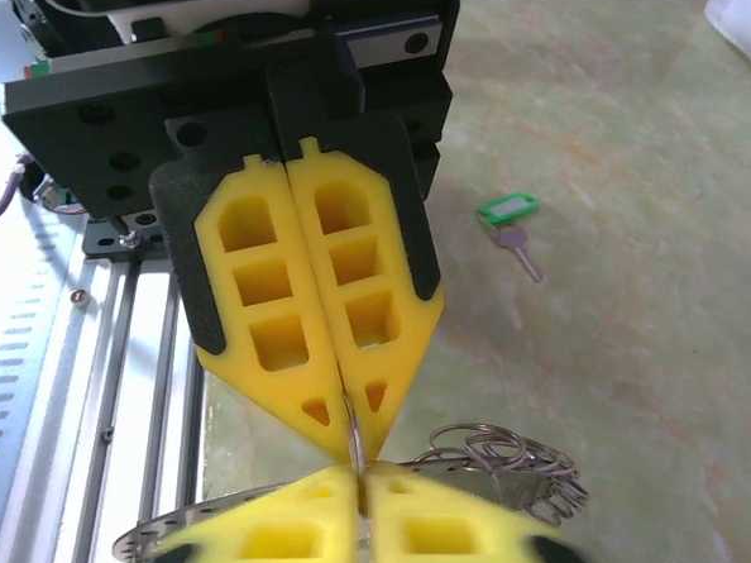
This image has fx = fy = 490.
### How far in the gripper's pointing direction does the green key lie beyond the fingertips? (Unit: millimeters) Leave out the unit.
273

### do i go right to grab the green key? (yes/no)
Yes

